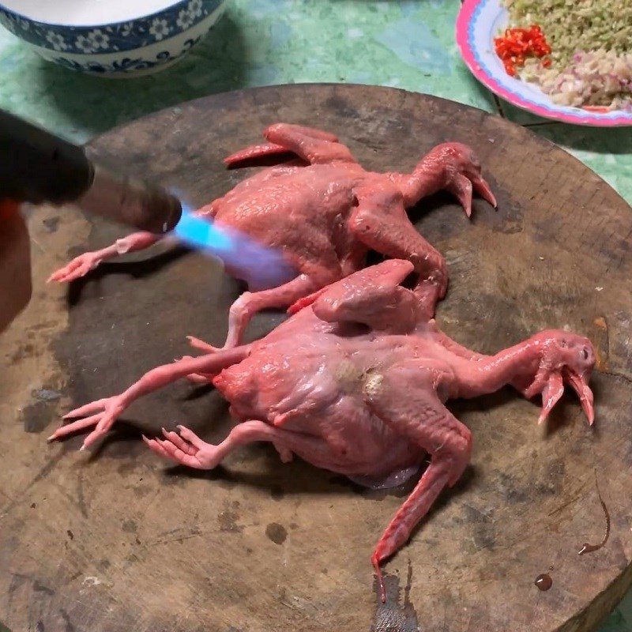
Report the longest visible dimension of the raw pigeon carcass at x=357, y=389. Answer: Best guess, 27.0 cm.
